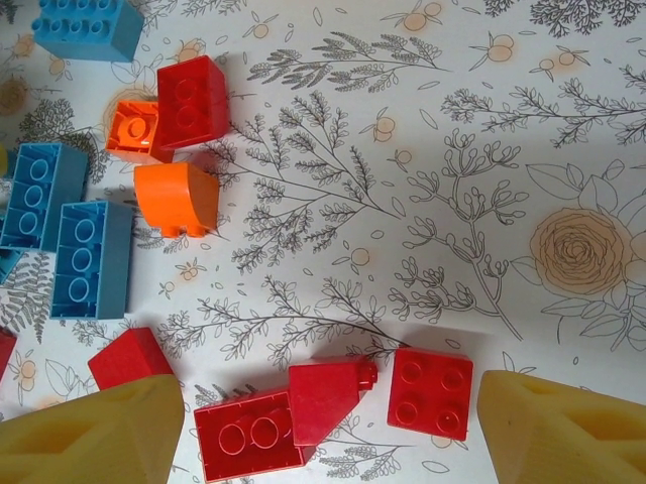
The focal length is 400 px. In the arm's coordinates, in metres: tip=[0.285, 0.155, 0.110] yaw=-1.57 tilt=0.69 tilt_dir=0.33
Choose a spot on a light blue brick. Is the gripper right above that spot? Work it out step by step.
Light blue brick: pixel (75, 29)
Going straight down, the gripper lands at: (382, 358)
Error right in the image ≈ -0.182 m
Error up in the image ≈ 0.200 m
Image right, in the arm's axes = (cos(yaw), sin(yaw)) = (cos(-1.57), sin(-1.57)) = (0.001, -1.000)
Image up, in the arm's axes = (-sin(yaw), cos(yaw)) = (1.000, 0.001)
Move = error right × image right + error up × image up = -0.182 × (0.001, -1.000) + 0.200 × (1.000, 0.001) = (0.200, 0.182) m
New position = tip + move = (0.285, 0.155) + (0.200, 0.182) = (0.485, 0.337) m
Length of the move = √(0.200² + 0.182²) = 0.270 m
Lined up (within 0.02 m)? 0.270 ≥ 0.02, so no
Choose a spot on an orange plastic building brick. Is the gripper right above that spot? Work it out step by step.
Orange plastic building brick: pixel (178, 196)
Going straight down, the gripper lands at: (382, 358)
Error right in the image ≈ -0.094 m
Error up in the image ≈ 0.079 m
Image right, in the arm's axes = (cos(yaw), sin(yaw)) = (cos(-1.57), sin(-1.57)) = (0.001, -1.000)
Image up, in the arm's axes = (-sin(yaw), cos(yaw)) = (1.000, 0.001)
Move = error right × image right + error up × image up = -0.094 × (0.001, -1.000) + 0.079 × (1.000, 0.001) = (0.079, 0.094) m
New position = tip + move = (0.285, 0.155) + (0.079, 0.094) = (0.364, 0.249) m
Length of the move = √(0.079² + 0.094²) = 0.123 m
Lined up (within 0.02 m)? 0.123 ≥ 0.02, so no
